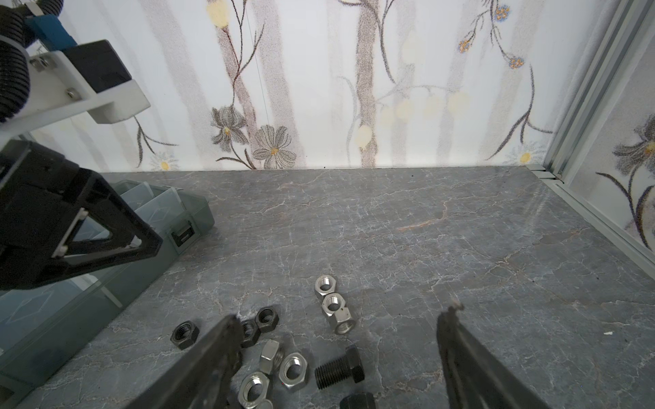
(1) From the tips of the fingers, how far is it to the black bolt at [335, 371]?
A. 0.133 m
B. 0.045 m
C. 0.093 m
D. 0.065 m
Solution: A
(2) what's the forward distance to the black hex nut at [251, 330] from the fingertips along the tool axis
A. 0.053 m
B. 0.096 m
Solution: B
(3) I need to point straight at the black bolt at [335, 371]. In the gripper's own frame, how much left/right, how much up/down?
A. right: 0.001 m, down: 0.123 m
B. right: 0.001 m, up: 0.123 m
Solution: A
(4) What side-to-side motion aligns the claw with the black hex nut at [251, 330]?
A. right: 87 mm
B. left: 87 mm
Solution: B
